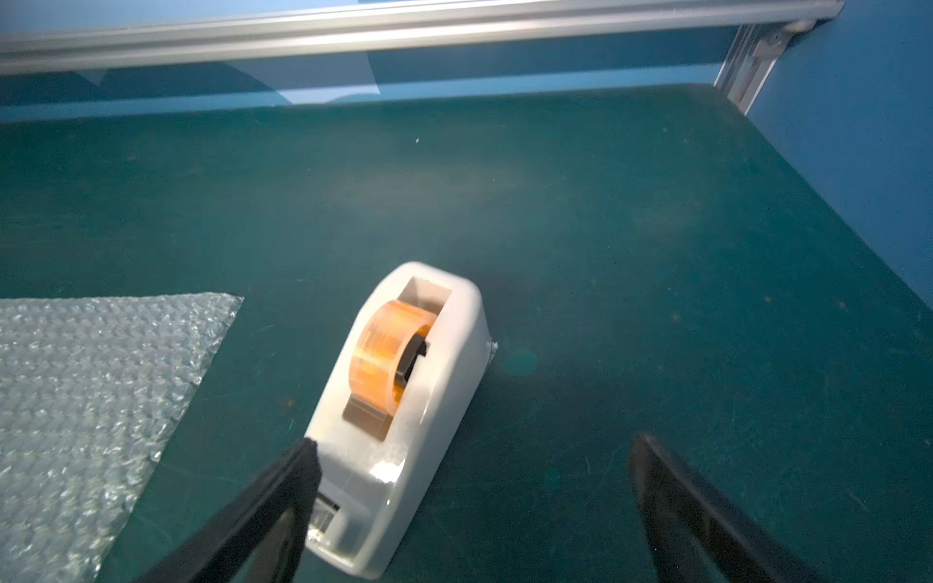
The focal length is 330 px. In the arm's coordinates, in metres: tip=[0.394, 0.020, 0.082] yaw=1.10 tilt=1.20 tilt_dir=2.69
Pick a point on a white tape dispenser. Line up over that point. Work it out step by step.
White tape dispenser: pixel (416, 353)
Going straight down, the gripper lands at: (472, 517)
Offset right in the picture ≈ -0.022 m
Offset up in the picture ≈ 0.047 m
Picture right, in the arm's axes = (cos(yaw), sin(yaw)) = (cos(1.10), sin(1.10)) = (0.454, 0.891)
Picture up, in the arm's axes = (-sin(yaw), cos(yaw)) = (-0.891, 0.454)
Move = offset right × picture right + offset up × picture up = -0.022 × (0.454, 0.891) + 0.047 × (-0.891, 0.454) = (-0.052, 0.002) m
Goal = tip + move = (0.394, 0.020) + (-0.052, 0.002) = (0.342, 0.022) m
Length of the move = √((-0.052)² + 0.002²) = 0.052 m
Lined up to begin with (within 0.02 m)? 0.052 ≥ 0.02, so no
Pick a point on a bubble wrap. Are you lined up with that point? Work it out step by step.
Bubble wrap: pixel (105, 363)
Going straight down, the gripper lands at: (472, 517)
Offset right in the picture ≈ -0.230 m
Offset up in the picture ≈ 0.074 m
Picture right, in the arm's axes = (cos(yaw), sin(yaw)) = (cos(1.10), sin(1.10)) = (0.454, 0.891)
Picture up, in the arm's axes = (-sin(yaw), cos(yaw)) = (-0.891, 0.454)
Move = offset right × picture right + offset up × picture up = -0.230 × (0.454, 0.891) + 0.074 × (-0.891, 0.454) = (-0.170, -0.171) m
Goal = tip + move = (0.394, 0.020) + (-0.170, -0.171) = (0.224, -0.151) m
Length of the move = √((-0.170)² + (-0.171)²) = 0.241 m
Lined up (within 0.02 m)? 0.241 ≥ 0.02, so no
